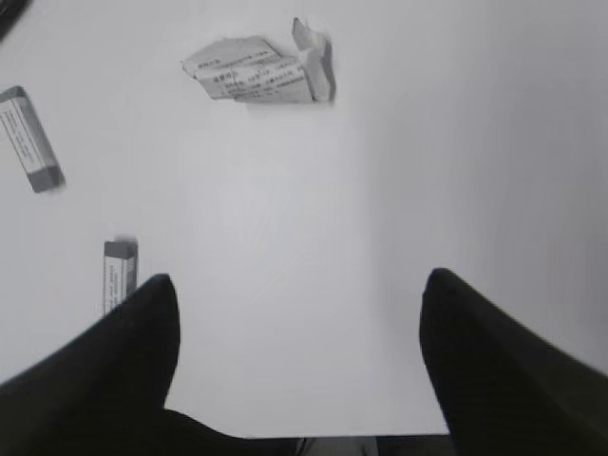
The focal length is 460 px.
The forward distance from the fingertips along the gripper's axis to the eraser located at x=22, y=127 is 0.187 m.
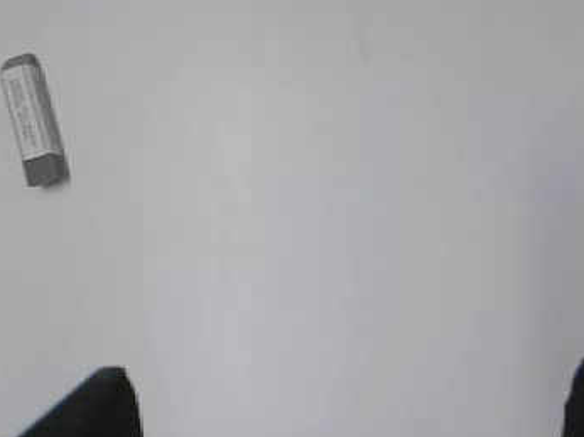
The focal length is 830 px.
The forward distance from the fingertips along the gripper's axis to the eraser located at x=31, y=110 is 0.286 m.
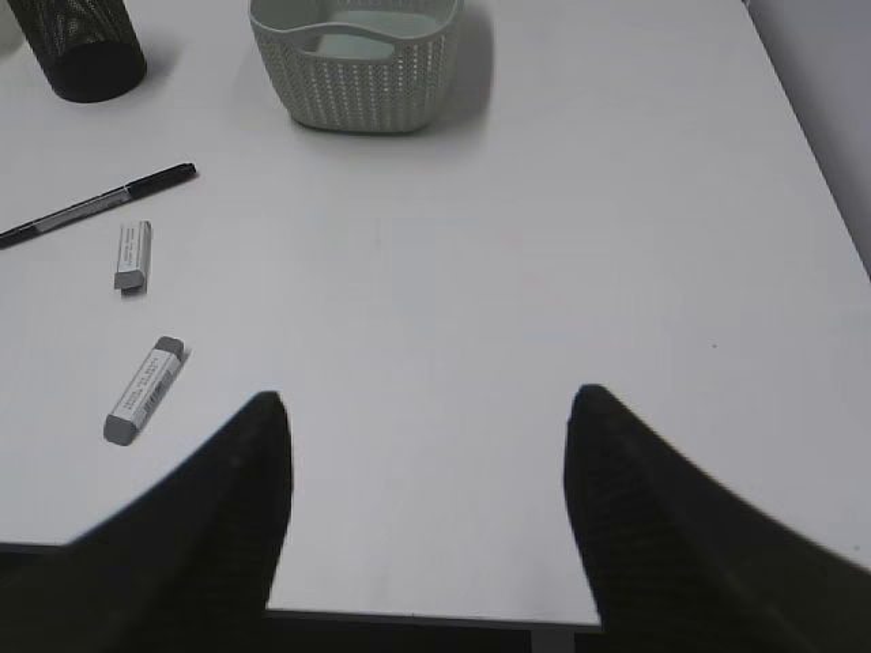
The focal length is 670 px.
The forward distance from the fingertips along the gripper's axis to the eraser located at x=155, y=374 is 0.237 m.
